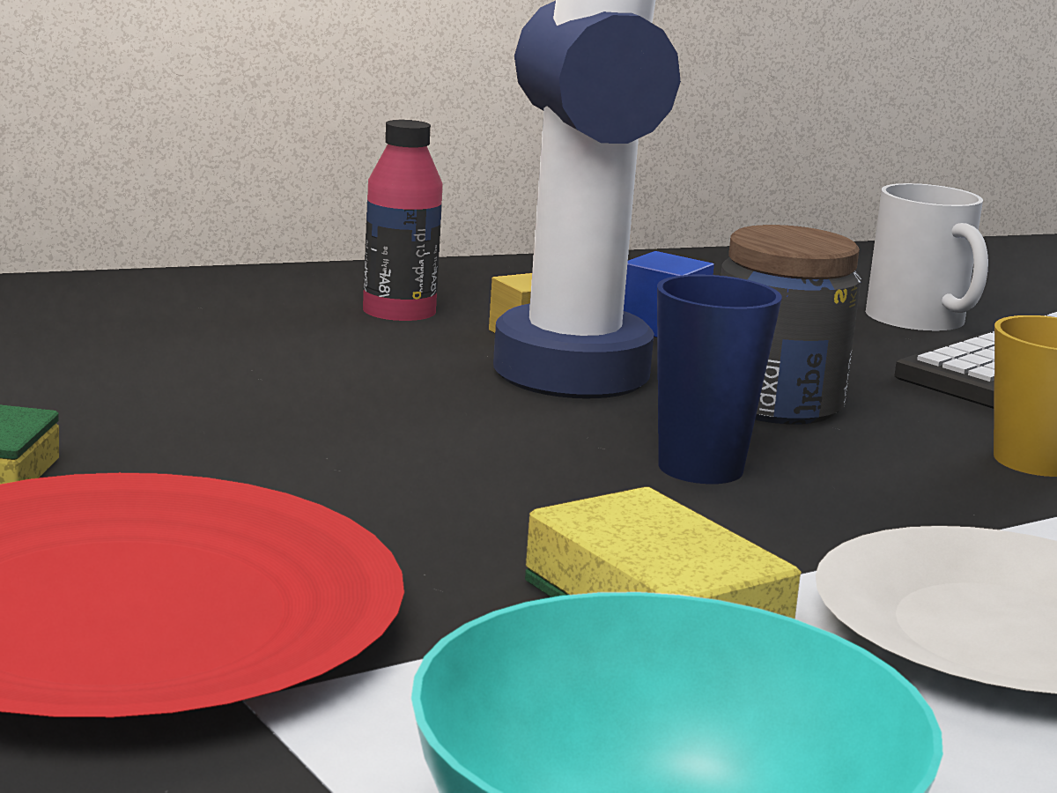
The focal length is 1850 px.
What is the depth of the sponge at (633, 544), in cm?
85.6
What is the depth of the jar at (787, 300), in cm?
114.0
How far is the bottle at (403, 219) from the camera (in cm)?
124.9
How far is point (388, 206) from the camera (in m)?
1.237
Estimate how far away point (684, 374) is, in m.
0.985
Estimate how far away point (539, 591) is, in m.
0.859
